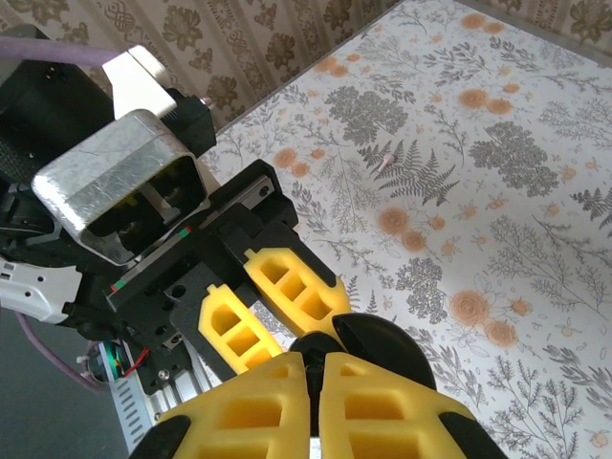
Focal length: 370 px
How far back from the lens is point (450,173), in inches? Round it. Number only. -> 20
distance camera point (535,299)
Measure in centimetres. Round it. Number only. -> 42
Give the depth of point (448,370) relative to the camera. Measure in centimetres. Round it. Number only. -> 41
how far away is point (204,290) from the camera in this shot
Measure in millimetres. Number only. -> 153
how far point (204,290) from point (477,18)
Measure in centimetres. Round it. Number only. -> 71
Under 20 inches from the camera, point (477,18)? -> No.
